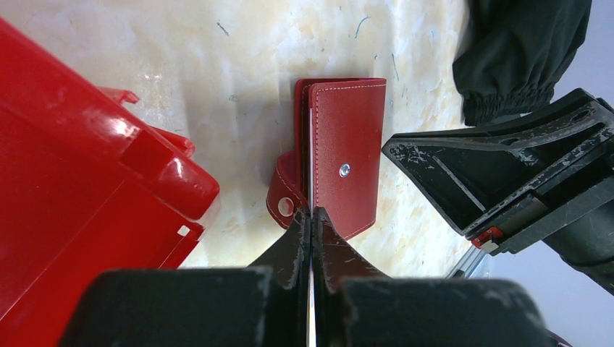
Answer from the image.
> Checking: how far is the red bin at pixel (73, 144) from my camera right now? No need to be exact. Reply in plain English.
I'd estimate 0.05 meters.
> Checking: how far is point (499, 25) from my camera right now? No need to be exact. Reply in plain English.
I'd estimate 0.31 meters.
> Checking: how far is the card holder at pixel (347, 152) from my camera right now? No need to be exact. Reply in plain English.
I'd estimate 0.19 meters.
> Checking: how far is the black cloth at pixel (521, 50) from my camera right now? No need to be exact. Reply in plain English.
I'd estimate 0.31 meters.
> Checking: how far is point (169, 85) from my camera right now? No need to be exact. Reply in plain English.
I'd estimate 0.13 meters.
